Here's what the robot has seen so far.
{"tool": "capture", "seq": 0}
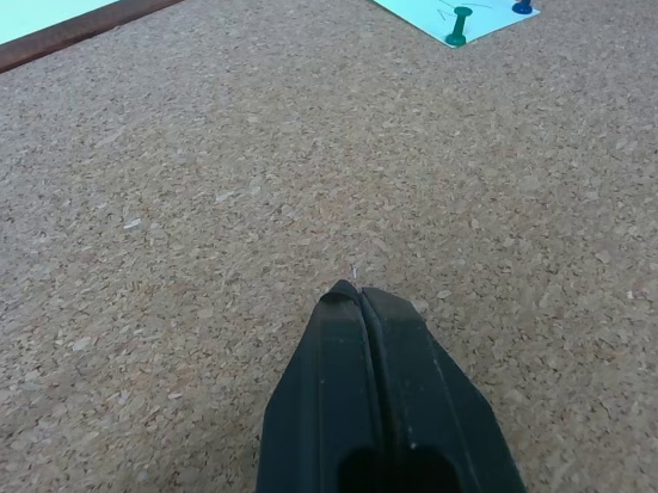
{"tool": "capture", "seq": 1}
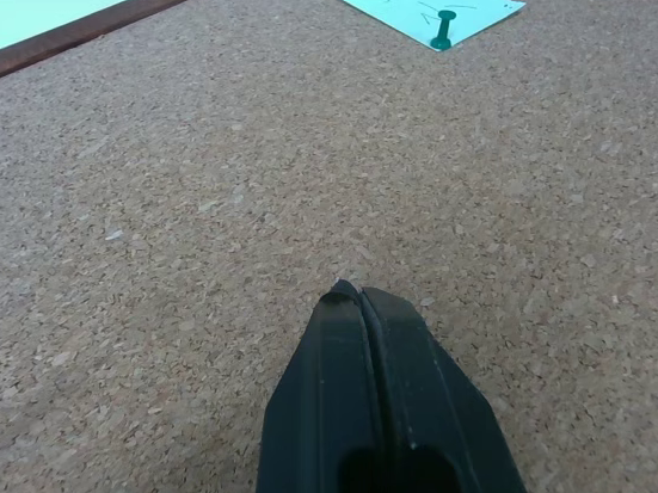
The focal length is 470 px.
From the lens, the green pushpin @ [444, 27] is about 18 centimetres away.
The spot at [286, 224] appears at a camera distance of 12 centimetres.
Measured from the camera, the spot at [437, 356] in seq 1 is 7 centimetres away.
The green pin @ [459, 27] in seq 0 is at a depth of 18 centimetres.
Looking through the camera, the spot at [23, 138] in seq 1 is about 15 centimetres away.
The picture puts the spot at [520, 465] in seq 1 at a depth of 8 centimetres.
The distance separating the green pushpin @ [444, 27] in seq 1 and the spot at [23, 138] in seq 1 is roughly 15 centimetres.
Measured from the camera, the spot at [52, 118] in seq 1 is 16 centimetres away.
